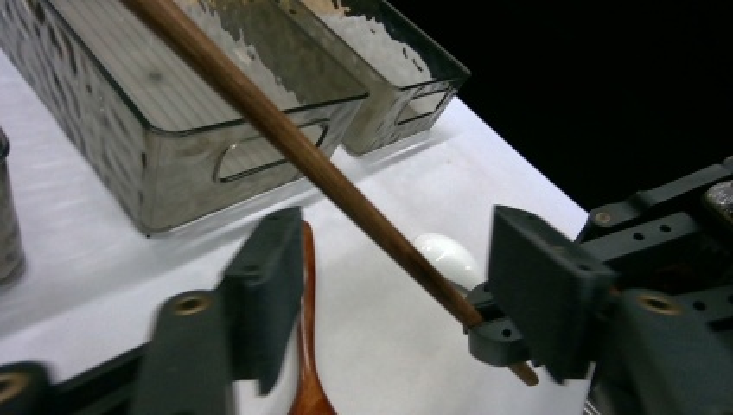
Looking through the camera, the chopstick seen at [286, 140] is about 7.7 cm away.
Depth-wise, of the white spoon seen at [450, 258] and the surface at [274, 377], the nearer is the surface at [274, 377].
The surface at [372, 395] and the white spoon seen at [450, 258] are 13.4 cm apart.
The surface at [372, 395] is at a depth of 20.6 cm.
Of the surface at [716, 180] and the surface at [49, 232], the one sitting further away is the surface at [49, 232].
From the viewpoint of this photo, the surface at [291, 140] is 7.7 cm away.
